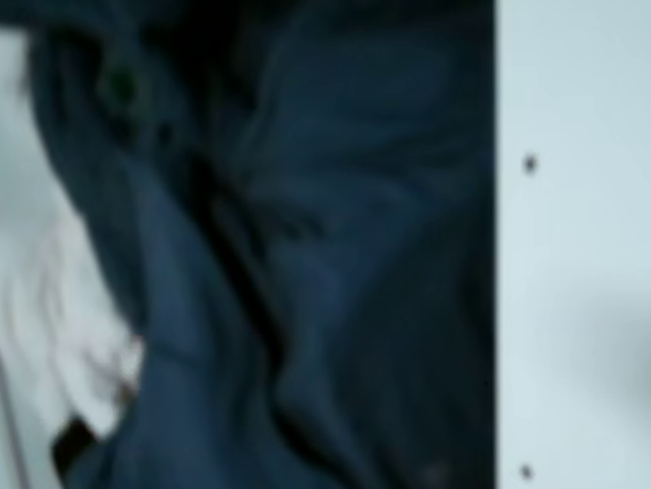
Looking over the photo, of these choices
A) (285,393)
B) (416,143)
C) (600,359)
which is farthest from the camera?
(285,393)

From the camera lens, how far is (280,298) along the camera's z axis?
0.543 meters

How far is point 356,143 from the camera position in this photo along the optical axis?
1.432 feet

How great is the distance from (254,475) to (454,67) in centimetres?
42.3

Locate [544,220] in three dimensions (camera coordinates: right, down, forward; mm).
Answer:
(108, -12, 300)

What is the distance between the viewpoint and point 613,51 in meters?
0.262

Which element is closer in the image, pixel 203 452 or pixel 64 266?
pixel 203 452

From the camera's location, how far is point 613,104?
0.865 feet

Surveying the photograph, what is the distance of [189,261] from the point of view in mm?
609

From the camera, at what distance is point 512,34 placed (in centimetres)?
30.3

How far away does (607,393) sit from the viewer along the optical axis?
277 millimetres

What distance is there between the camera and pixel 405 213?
420mm

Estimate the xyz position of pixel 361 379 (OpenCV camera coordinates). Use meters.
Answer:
(0.029, 0.110, 0.489)

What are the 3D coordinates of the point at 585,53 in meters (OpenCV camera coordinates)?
(0.113, -0.083, 0.272)

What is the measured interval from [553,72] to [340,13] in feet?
0.610

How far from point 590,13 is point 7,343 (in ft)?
3.428

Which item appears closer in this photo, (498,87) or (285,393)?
(498,87)

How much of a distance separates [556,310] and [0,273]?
0.979 metres

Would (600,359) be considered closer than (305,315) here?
Yes

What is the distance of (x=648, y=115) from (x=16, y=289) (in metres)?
0.990

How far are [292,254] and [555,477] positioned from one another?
27.6 cm

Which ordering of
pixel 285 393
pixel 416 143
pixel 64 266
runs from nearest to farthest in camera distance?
pixel 416 143
pixel 285 393
pixel 64 266

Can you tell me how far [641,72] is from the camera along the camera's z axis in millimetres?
252
